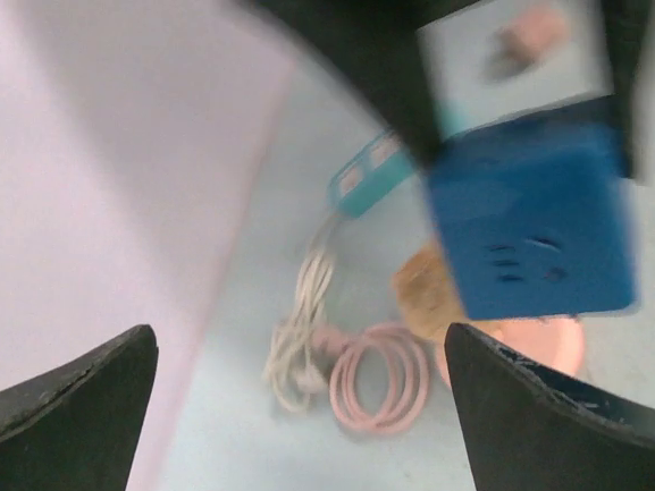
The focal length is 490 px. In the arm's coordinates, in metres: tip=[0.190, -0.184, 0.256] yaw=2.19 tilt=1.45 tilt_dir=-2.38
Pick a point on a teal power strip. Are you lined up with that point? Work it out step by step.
Teal power strip: at (380, 167)
Spot straight below the gripper: (617, 431)
Gap right in the picture ≈ -0.137 m
Gap up in the picture ≈ 0.281 m
Picture right, in the arm's axes = (cos(yaw), sin(yaw)) = (cos(2.19), sin(2.19)) = (-0.580, 0.814)
Picture up, in the arm's axes = (-sin(yaw), cos(yaw)) = (-0.814, -0.580)
Move = gap right * picture right + gap up * picture up = -0.137 * (-0.580, 0.814) + 0.281 * (-0.814, -0.580) = (-0.149, -0.274) m
New position = tip + move = (0.190, -0.184) + (-0.149, -0.274) = (0.041, -0.458) m
Distance to move = sqrt((-0.149)^2 + (-0.274)^2) = 0.312 m
Lined up (within 0.02 m)? 0.312 >= 0.02, so no
